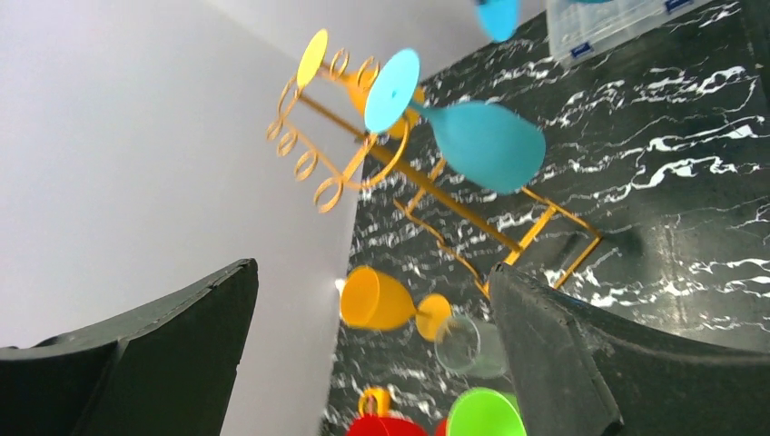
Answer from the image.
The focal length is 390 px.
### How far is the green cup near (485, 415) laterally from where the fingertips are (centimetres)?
From here, 11.1 cm right.

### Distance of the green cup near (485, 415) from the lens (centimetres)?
I'd say 39.4 cm.

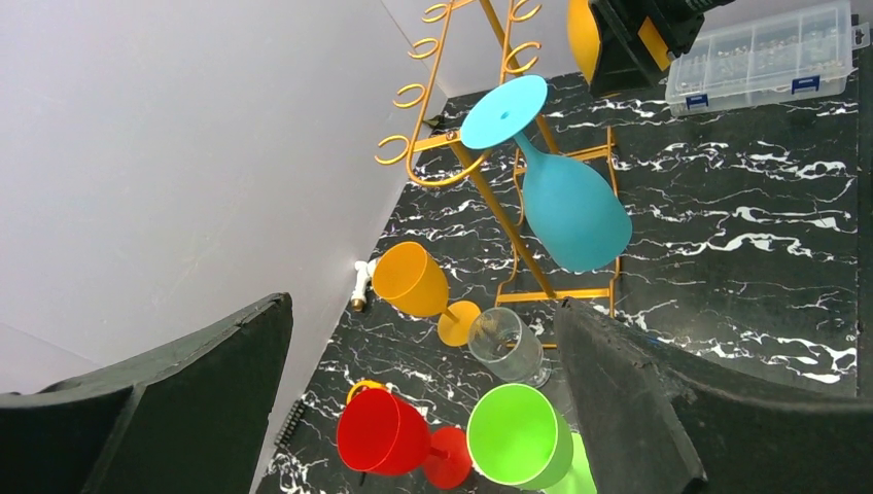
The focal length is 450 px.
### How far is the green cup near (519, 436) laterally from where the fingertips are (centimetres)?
From here, 9.1 cm right.

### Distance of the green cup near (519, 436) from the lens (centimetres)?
I'd say 43.1 cm.

